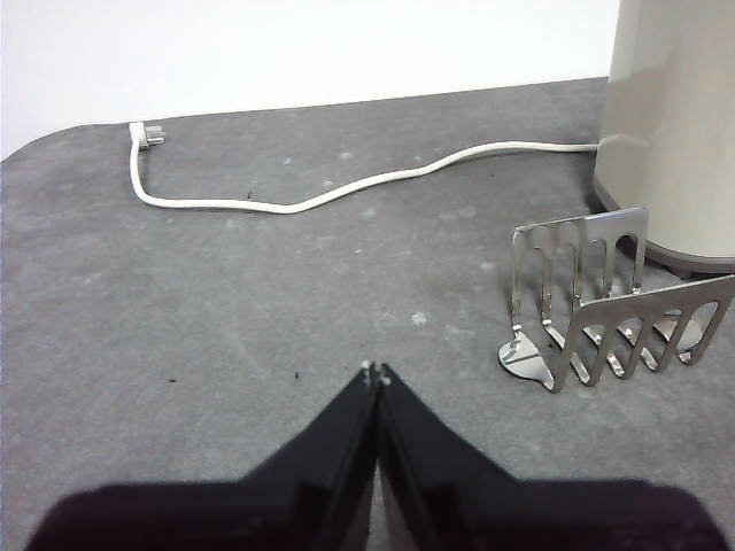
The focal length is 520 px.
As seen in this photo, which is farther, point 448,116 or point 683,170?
point 448,116

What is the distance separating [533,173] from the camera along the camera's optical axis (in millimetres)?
484

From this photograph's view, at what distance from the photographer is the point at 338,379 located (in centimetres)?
29.1

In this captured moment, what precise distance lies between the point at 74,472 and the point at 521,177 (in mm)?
405

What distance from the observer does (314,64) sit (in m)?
0.705

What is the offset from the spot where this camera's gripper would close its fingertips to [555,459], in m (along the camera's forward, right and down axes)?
(0.103, 0.081, 0.056)

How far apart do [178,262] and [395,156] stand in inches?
9.91

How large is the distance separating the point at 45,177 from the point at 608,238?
587mm

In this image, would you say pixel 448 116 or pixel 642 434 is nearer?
pixel 642 434

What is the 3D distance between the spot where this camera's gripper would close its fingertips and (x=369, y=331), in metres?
0.189

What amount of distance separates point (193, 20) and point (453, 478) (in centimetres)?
72.4

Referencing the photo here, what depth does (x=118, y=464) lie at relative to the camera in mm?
258

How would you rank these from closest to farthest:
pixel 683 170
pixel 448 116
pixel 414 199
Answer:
pixel 683 170 → pixel 414 199 → pixel 448 116

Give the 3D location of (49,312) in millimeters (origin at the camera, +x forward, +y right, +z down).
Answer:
(370, -230, 26)

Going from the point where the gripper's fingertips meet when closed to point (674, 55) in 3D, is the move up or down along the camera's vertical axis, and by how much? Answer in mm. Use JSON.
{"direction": "up", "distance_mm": 148}

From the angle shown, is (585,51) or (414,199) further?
(585,51)

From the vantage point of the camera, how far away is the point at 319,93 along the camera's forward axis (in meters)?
0.726

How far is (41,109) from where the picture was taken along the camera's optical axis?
0.707 m

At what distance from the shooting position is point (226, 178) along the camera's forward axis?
541 mm

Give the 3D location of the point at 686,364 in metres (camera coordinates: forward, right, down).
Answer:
(0.276, 0.163, 0.047)

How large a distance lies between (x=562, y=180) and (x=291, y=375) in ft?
1.016

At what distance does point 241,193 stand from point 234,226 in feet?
0.214

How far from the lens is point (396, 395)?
0.364ft

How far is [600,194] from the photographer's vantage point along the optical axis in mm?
406

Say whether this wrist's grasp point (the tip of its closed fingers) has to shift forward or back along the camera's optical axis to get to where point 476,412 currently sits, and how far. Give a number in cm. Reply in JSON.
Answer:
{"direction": "forward", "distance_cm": 12.9}

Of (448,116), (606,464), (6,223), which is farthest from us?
(448,116)

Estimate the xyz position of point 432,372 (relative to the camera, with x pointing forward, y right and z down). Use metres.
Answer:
(0.287, 0.031, 0.053)
